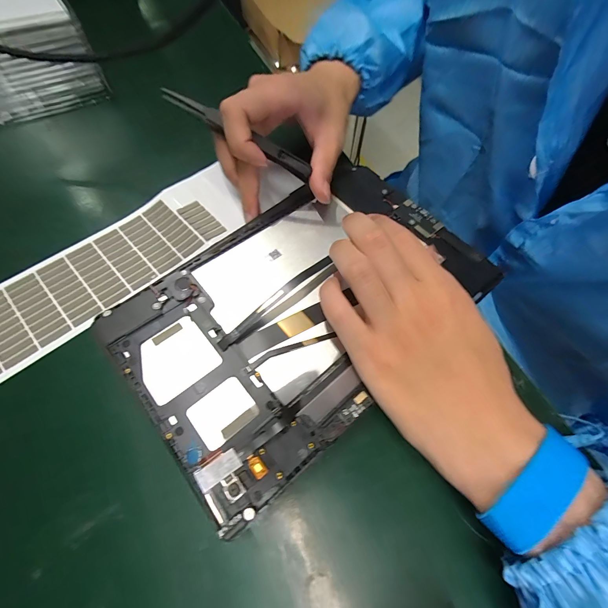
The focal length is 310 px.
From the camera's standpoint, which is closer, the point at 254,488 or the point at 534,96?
the point at 254,488

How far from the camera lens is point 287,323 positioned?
199 mm

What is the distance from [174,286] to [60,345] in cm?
8.2

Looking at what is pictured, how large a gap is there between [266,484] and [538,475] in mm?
123

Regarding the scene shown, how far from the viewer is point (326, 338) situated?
195mm

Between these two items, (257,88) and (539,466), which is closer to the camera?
(539,466)

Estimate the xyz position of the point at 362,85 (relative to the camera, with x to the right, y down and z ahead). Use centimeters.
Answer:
(5.1, -19.1, 27.1)

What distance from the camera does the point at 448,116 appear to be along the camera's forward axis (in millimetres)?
257

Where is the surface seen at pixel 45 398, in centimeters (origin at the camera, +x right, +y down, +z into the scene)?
(-15.5, 5.7, 18.6)

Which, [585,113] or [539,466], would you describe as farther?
[585,113]

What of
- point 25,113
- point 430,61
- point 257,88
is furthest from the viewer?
point 25,113

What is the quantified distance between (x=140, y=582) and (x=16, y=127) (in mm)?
409

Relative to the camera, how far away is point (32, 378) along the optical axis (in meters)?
0.191

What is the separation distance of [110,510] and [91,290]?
0.459 feet

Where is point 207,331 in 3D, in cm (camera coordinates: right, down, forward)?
(-6.1, 1.7, 19.4)

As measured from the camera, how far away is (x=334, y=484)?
17.1 centimetres

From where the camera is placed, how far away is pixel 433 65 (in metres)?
0.249

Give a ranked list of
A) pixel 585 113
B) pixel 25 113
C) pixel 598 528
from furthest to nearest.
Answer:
pixel 25 113, pixel 585 113, pixel 598 528

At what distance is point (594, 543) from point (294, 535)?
0.411 feet

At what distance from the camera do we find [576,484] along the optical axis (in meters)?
0.131

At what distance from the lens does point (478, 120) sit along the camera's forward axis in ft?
0.767

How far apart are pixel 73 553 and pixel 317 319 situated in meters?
0.173

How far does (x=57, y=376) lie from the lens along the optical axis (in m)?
0.192
